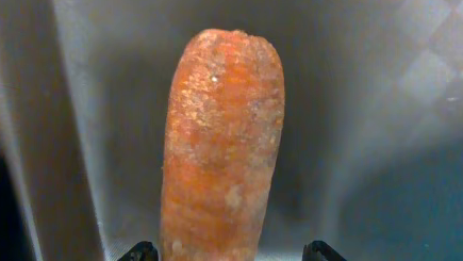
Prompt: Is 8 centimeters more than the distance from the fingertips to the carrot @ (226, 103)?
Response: Yes.

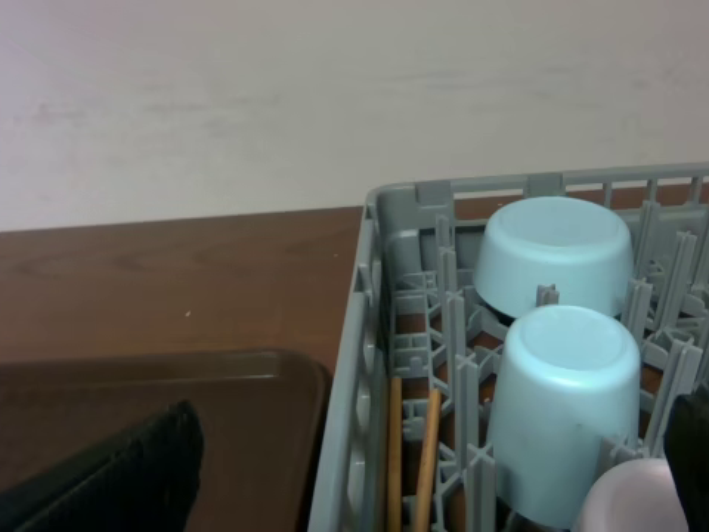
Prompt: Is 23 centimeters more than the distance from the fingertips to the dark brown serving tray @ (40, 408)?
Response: No.

